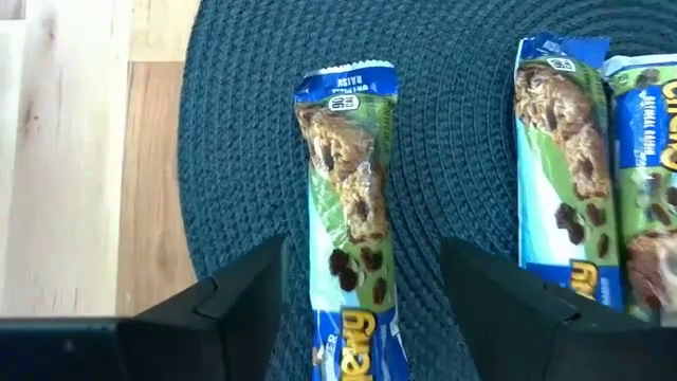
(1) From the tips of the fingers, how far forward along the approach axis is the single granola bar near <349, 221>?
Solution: 0.4 in.
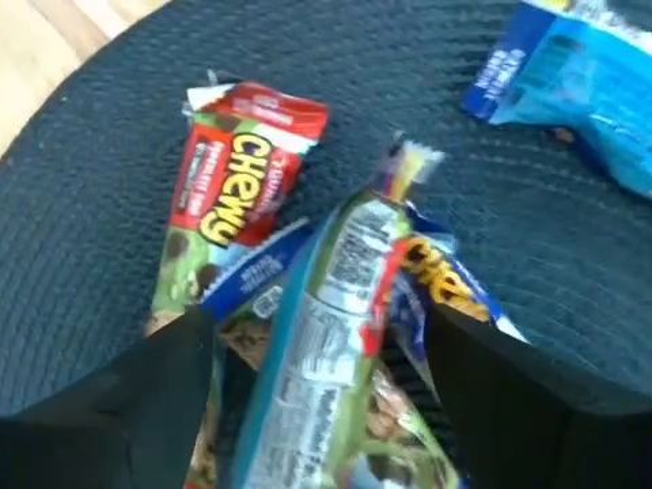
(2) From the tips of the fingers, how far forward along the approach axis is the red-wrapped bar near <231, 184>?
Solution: 1.1 in.
